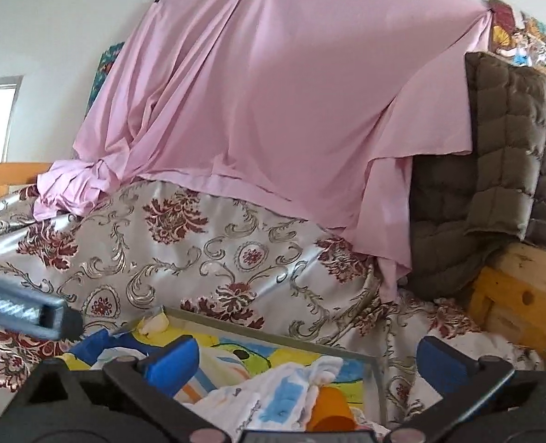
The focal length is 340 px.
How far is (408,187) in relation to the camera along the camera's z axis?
2.495 ft

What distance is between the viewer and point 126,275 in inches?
22.13

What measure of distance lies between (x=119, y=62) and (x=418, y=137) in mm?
1058

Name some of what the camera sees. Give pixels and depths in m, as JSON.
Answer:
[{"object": "pink sheet", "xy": [266, 111], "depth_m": 1.052}, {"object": "quilted brown jacket", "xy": [511, 157], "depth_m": 0.549}]

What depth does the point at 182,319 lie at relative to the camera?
525 mm

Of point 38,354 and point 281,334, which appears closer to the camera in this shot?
point 38,354

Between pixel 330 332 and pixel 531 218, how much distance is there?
1.630 feet

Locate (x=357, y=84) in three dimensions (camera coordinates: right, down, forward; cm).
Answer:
(26.7, -46.0, 104.3)

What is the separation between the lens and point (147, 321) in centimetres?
48.9

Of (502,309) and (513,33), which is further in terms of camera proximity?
(513,33)

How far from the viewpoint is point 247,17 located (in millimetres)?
1054

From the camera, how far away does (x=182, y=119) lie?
1.058 metres

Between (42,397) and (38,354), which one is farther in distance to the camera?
(38,354)

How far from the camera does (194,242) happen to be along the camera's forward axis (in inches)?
26.48

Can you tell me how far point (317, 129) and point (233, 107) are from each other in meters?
0.275

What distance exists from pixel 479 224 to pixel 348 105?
628mm

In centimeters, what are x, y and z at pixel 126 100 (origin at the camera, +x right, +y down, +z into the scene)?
(-53.3, -44.1, 110.1)

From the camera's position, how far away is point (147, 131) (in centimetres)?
103.2
